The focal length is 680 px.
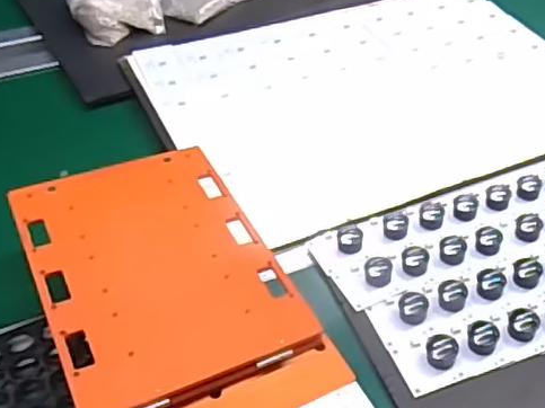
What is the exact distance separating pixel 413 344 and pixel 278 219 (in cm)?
18.2

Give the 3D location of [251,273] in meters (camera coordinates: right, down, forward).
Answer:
(-0.015, 0.050, 0.499)

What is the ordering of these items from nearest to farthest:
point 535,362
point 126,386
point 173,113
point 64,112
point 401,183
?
point 126,386 → point 535,362 → point 401,183 → point 173,113 → point 64,112

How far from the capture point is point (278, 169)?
0.672 metres

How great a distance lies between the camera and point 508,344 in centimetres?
48.0

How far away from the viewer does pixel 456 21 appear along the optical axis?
33.97 inches

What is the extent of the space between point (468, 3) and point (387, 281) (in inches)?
20.17

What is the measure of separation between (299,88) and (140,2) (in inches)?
10.04

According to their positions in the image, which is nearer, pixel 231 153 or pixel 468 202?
pixel 468 202

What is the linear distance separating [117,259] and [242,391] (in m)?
0.139

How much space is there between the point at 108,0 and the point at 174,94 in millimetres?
193

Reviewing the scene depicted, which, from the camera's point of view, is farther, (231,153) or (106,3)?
(106,3)

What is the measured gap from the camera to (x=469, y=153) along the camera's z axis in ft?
2.156

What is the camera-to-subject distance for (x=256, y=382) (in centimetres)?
44.3

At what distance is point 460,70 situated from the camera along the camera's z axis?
0.776m

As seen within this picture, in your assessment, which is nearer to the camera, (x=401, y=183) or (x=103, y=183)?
(x=103, y=183)

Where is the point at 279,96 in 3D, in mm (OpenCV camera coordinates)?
(8, -118, 756)

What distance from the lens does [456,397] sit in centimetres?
45.8

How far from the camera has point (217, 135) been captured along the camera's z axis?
706mm

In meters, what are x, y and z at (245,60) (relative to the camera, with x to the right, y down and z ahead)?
(-0.031, -0.168, 0.809)

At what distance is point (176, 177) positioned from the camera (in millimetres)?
577

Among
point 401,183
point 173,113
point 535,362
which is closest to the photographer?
point 535,362

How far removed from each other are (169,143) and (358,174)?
0.637 ft
